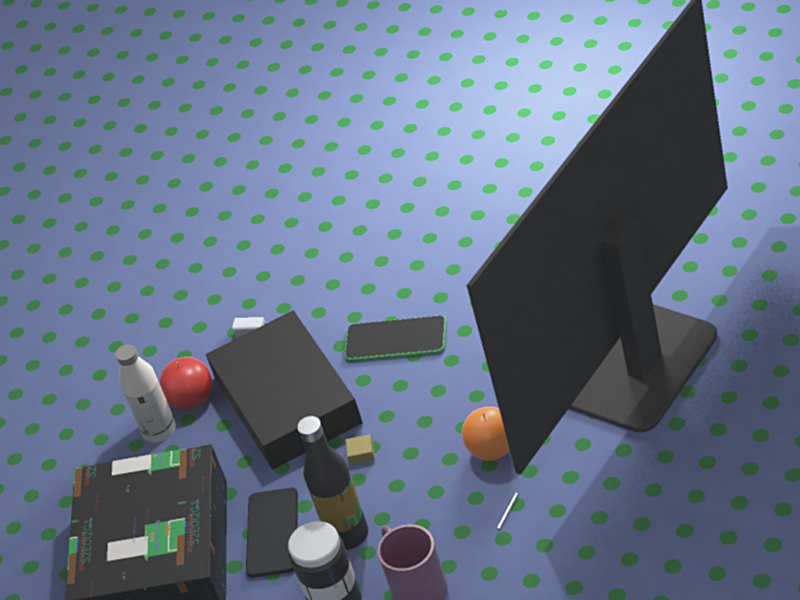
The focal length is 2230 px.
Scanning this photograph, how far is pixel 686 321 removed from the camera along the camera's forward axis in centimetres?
321.9

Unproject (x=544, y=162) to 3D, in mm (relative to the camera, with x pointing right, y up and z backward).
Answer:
(229, 218, -3530)

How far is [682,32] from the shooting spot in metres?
3.010

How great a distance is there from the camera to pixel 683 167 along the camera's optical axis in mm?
3132

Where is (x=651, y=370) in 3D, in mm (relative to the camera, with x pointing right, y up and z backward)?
(357, -100, -3168)

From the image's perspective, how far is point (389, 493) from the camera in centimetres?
312.2

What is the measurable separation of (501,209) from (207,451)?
65.4 cm

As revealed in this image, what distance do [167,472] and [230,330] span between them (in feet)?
1.179

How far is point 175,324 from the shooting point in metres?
3.447

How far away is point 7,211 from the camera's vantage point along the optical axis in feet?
12.197

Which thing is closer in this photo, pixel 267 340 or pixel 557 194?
pixel 557 194

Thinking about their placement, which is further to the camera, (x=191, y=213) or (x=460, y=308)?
(x=191, y=213)

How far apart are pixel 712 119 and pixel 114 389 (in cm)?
98.2

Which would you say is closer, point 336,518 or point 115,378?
point 336,518

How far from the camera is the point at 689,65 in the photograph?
3.056 metres

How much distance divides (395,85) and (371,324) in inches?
21.92

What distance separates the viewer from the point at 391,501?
311.2 centimetres
